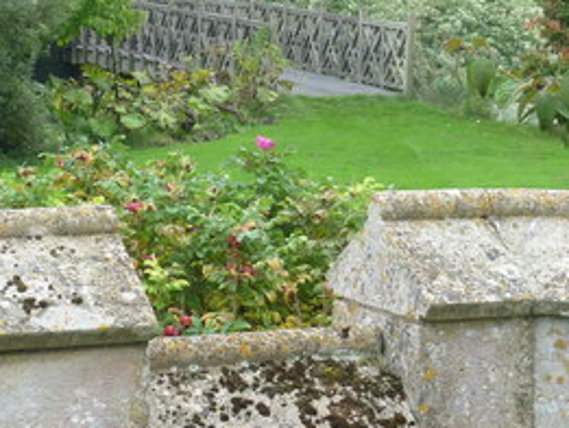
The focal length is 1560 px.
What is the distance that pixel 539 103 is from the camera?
12.9ft

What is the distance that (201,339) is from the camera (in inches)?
121

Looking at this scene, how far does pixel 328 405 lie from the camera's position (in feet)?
10.1

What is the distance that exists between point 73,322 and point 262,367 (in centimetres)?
46

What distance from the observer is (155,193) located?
4.85 meters

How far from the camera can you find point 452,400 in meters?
3.13

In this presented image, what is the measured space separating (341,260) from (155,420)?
2.07 ft

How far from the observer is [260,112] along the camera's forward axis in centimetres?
2081

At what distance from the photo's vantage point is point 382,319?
3.21 m

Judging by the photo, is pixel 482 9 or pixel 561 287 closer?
pixel 561 287

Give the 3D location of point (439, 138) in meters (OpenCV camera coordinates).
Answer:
(1.88, -0.91, 18.95)

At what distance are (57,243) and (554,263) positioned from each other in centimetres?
100

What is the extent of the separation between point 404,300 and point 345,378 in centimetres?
20

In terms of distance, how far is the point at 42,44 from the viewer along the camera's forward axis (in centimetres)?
2168

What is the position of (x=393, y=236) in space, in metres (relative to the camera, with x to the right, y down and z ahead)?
(0.22, 0.05, 3.18)

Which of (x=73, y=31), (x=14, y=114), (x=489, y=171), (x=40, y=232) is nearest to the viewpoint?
(x=40, y=232)

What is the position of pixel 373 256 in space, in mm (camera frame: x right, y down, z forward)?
(184, 87, 3213)

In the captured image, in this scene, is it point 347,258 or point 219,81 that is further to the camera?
point 219,81

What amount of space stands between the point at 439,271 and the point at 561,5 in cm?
1477

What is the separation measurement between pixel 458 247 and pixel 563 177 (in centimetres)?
1079

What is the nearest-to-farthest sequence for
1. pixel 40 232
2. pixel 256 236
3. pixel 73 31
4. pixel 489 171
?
pixel 40 232 < pixel 256 236 < pixel 489 171 < pixel 73 31

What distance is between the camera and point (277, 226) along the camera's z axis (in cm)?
499
